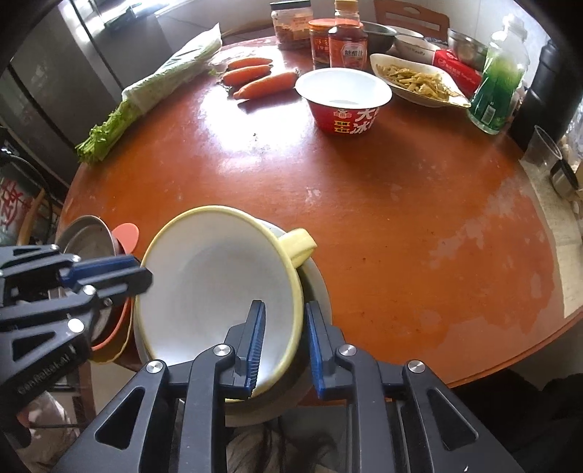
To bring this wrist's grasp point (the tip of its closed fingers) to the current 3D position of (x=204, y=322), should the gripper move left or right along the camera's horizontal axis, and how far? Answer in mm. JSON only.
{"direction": "left", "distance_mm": 59}

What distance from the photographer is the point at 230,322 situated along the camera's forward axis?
144 mm

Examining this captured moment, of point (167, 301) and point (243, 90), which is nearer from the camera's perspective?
point (167, 301)

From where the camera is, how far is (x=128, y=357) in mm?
172

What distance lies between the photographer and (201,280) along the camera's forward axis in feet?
0.476

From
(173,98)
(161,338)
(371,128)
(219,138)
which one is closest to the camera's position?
(161,338)

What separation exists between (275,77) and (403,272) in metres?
0.315

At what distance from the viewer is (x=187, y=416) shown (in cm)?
4.4

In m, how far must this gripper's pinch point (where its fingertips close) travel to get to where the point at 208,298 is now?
0.057

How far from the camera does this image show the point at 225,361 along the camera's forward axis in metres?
0.071

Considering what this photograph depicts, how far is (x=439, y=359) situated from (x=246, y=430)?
0.922 feet

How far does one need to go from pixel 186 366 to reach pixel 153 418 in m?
0.027

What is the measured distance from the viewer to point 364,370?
0.064 meters

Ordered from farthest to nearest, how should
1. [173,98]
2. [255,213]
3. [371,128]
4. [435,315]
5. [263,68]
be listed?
[173,98] > [263,68] > [371,128] > [255,213] > [435,315]

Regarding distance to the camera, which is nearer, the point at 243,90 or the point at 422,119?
the point at 422,119

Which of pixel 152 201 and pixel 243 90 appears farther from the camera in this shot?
pixel 243 90

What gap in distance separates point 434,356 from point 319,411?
24.5 centimetres

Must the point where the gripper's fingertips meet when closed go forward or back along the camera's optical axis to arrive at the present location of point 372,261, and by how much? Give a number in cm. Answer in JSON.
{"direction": "forward", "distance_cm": 5.0}

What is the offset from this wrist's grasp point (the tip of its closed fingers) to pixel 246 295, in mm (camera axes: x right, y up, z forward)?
(-28, 7, 12)

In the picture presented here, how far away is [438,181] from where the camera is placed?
0.199 meters

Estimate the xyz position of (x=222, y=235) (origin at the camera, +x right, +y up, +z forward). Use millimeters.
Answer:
(-40, 8, 135)

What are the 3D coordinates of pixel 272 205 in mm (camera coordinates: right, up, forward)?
(-15, 42, 212)

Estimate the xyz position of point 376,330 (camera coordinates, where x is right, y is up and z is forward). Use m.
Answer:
(0.070, -0.064, 0.159)

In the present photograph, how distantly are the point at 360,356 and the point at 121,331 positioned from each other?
0.197 meters

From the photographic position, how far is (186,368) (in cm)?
6.8

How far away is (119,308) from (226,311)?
11.0cm

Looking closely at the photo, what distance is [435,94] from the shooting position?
0.228 m
